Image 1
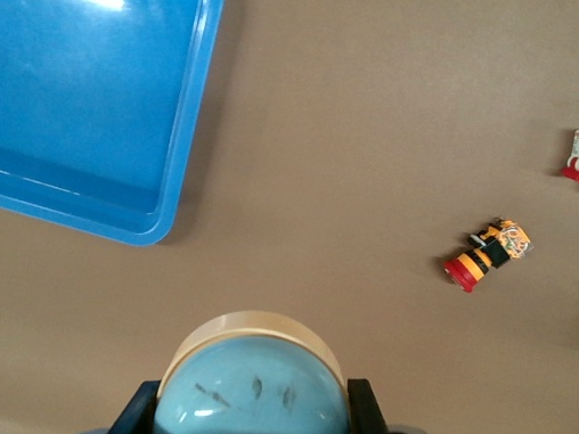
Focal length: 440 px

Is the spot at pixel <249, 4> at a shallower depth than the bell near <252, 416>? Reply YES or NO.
NO
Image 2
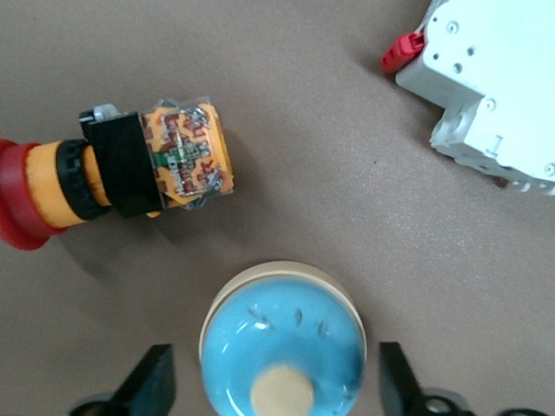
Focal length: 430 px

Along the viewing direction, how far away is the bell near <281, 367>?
It's 13.2 cm away.
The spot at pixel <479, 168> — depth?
Approximately 15.5 cm.
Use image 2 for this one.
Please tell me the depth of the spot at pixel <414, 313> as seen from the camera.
I'd estimate 17.0 cm.
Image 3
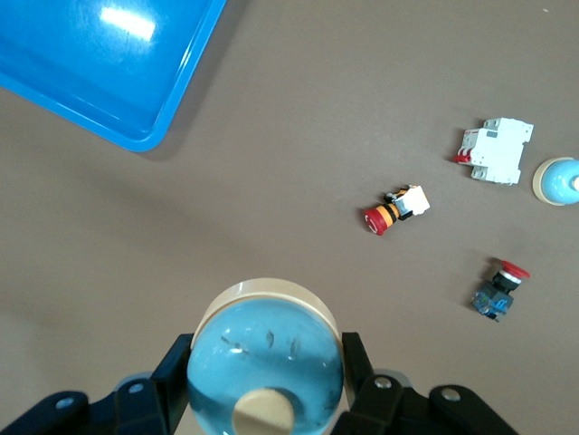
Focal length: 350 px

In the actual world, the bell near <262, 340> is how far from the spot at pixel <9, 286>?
I'd say 52.3 cm.
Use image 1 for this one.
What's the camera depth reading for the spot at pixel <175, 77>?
Roughly 40.5 cm.
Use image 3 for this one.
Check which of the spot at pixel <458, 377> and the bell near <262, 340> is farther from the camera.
Probably the spot at pixel <458, 377>.
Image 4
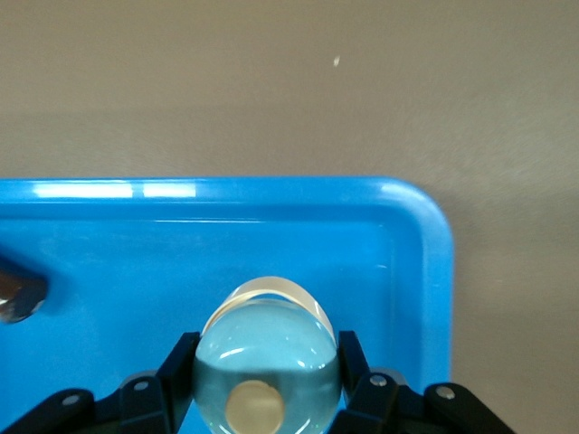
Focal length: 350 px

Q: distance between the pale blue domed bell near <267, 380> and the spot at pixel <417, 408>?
About 4.8 cm.
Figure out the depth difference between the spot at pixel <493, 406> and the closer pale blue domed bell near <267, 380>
I'd say 8.0 cm.
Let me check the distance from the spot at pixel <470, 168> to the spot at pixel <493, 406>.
Roughly 13.7 cm.
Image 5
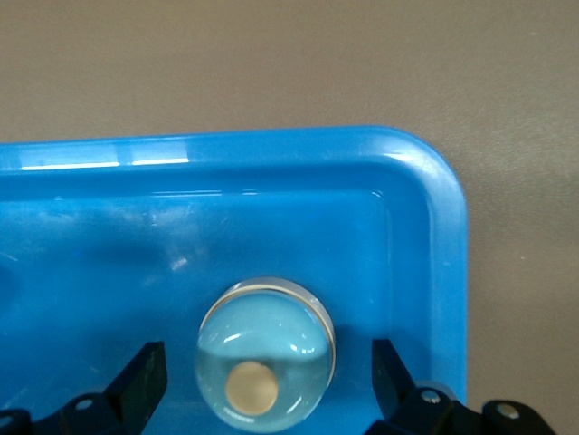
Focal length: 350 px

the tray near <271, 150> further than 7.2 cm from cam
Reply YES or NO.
YES
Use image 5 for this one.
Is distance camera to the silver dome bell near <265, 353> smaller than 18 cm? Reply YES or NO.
YES
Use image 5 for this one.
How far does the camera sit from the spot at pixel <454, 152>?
Roughly 15.8 cm.
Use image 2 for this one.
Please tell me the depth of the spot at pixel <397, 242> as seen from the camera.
Estimated at 16.7 cm.
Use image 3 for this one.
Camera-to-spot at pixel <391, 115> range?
Somewhere near 45.1 cm.
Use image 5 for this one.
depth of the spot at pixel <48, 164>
14.1 cm, roughly.
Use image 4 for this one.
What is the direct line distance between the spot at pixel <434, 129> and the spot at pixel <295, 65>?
~8.7 cm
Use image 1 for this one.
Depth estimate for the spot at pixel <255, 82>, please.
40.8 cm from the camera.
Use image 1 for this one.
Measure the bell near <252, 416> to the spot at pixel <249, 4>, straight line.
They're about 36.4 cm apart.
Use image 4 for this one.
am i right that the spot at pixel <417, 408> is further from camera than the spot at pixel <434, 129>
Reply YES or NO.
NO
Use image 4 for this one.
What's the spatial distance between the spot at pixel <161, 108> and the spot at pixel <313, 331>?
About 16.1 cm.
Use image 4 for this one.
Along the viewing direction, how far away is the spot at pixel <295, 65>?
The camera is 20.1 cm from the spot at pixel <295, 65>.
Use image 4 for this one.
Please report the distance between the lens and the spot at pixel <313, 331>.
Somewhere near 13.1 cm.
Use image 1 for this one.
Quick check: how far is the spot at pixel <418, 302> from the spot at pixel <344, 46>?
~26.6 cm
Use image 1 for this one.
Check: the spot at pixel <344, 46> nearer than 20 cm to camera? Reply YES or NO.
NO
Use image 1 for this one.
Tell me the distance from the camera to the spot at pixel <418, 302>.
About 46.5 cm from the camera.
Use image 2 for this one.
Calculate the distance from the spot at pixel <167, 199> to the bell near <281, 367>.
About 6.5 cm.
